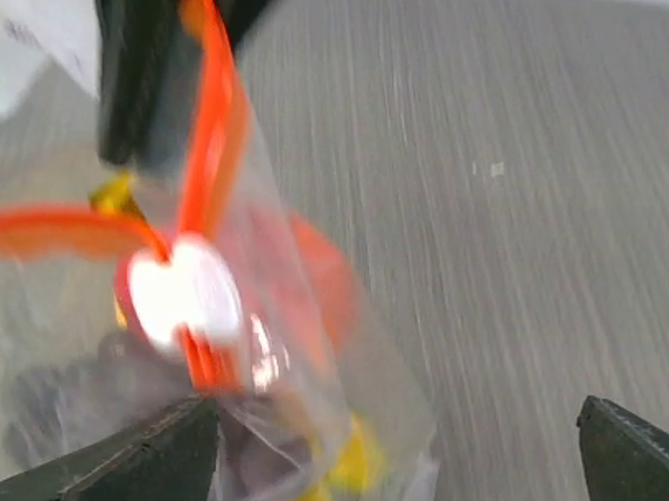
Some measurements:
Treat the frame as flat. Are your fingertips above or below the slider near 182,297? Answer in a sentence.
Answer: In the frame, the fingertips are below the slider near 182,297.
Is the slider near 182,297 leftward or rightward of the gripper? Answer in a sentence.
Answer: To reach the slider near 182,297, the hand has to go left.
